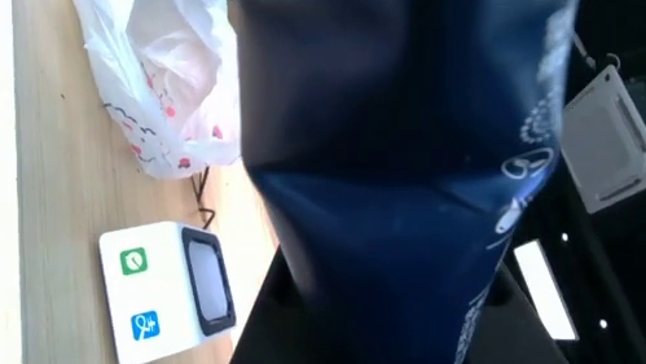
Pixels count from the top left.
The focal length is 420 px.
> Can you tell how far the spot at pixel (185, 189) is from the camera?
0.638m
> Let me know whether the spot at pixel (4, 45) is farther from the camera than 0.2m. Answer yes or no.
yes
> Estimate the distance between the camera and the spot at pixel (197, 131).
0.549m
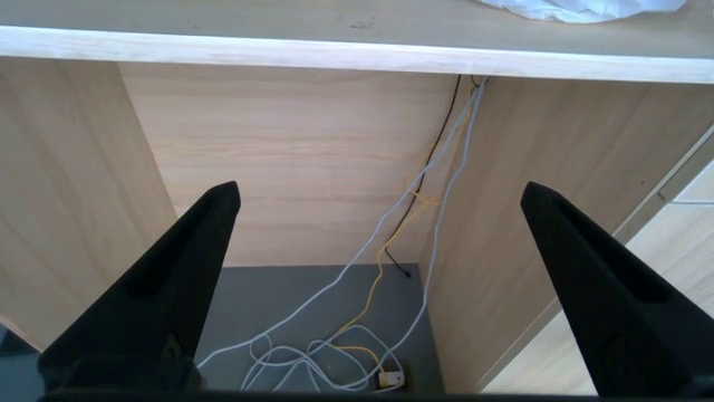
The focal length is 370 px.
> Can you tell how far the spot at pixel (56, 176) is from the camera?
0.528m
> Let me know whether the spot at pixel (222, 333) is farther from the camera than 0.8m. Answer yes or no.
yes
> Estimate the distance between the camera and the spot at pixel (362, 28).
0.217m
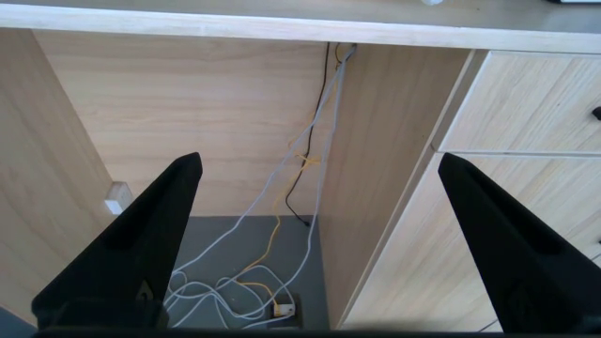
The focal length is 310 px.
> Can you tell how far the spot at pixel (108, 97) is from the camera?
0.812m
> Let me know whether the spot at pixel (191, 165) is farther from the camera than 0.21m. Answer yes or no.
no
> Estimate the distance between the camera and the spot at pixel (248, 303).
1.017m
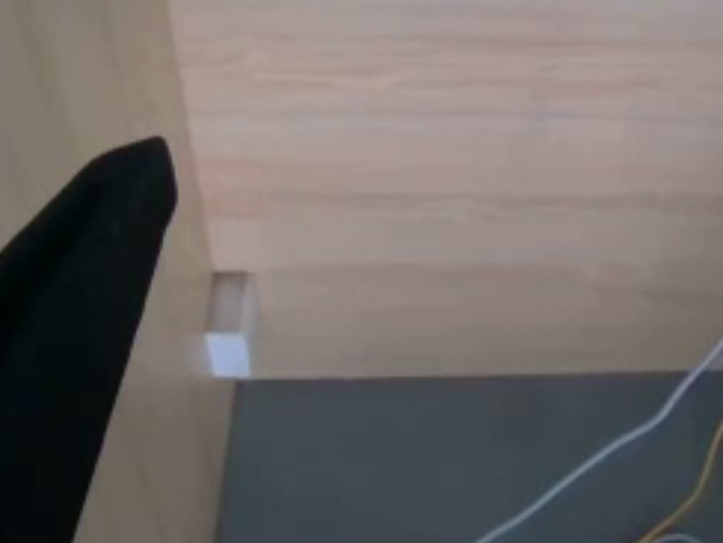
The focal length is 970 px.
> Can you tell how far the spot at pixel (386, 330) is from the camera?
1.099m
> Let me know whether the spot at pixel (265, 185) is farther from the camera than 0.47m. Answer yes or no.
yes
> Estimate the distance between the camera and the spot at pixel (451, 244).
0.995m
